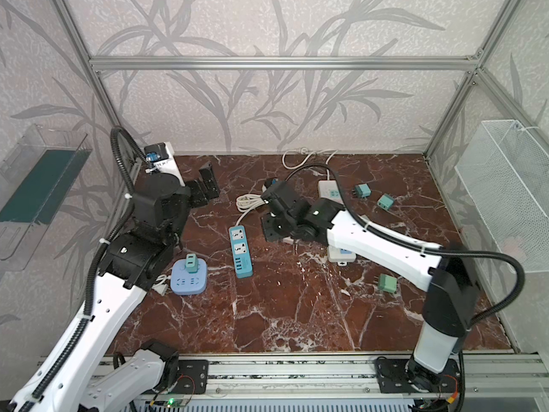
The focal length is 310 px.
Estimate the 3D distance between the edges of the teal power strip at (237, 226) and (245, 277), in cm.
16.6
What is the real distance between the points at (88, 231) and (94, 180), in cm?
17.1
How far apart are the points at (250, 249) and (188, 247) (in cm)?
20.1
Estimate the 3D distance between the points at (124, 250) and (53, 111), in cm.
60.9
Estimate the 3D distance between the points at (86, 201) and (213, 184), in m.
0.614
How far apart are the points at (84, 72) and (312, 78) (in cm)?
72.0
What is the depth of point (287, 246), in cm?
98.9
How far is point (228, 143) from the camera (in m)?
1.261
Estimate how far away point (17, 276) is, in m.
0.721
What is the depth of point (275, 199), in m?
0.637
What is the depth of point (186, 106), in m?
1.119
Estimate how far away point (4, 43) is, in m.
0.682
